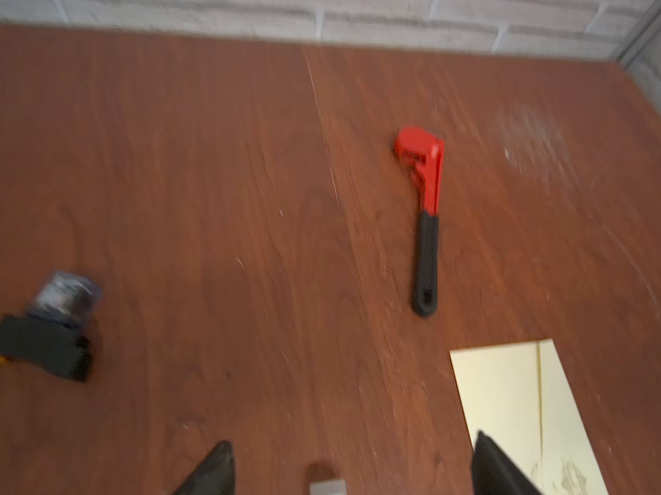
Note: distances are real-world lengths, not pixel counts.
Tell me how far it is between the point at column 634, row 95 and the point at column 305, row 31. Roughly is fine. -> 58cm
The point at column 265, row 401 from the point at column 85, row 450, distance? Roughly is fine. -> 12cm
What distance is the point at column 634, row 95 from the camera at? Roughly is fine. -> 57cm
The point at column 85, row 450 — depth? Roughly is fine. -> 24cm
